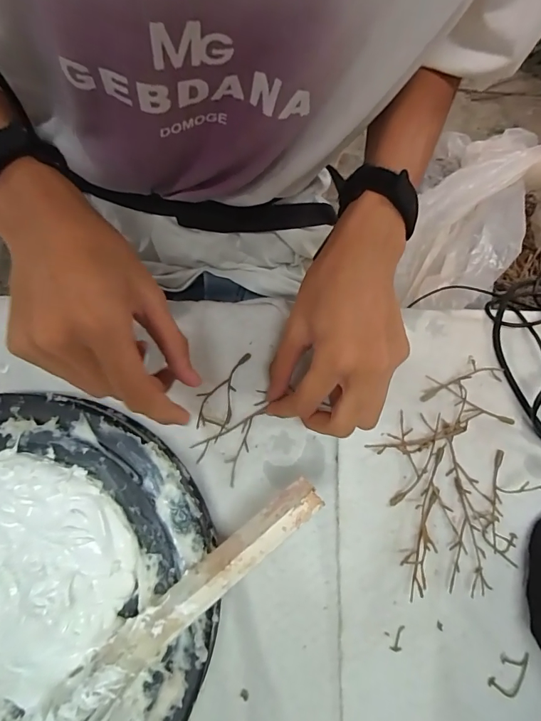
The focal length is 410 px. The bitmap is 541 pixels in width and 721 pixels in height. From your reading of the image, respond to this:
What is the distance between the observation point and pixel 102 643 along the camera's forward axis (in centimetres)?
25.5

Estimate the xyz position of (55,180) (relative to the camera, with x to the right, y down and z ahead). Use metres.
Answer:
(-0.129, -0.108, 0.245)

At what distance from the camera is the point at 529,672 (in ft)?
1.000

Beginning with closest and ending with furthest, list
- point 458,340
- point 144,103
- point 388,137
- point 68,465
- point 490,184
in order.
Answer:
point 144,103, point 68,465, point 388,137, point 458,340, point 490,184

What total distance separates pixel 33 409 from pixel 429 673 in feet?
1.128

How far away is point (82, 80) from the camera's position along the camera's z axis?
24.5 cm

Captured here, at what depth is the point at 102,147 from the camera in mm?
314

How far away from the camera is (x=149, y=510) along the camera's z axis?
274 millimetres

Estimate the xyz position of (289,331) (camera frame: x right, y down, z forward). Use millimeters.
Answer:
(14, -21, 298)

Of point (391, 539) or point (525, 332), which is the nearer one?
point (391, 539)

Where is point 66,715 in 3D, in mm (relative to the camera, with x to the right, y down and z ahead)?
(-113, 198, 227)

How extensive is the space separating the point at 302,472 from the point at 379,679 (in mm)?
153

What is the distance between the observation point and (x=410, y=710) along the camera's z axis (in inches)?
11.50

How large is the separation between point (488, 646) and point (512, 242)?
0.563m

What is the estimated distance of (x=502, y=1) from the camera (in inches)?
10.42

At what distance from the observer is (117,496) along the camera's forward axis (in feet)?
0.900

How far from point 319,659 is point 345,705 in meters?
0.034

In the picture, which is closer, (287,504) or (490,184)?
(287,504)

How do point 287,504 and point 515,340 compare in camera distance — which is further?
point 515,340

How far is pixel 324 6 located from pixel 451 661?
43.0 cm

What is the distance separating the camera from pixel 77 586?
25.3 cm

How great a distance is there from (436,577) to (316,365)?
198 mm

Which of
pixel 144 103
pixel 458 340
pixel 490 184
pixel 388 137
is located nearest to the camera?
pixel 144 103
